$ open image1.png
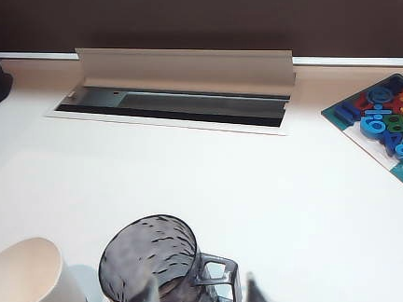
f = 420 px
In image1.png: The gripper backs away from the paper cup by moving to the right.
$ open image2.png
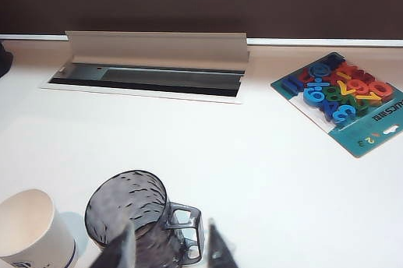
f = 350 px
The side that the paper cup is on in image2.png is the left.
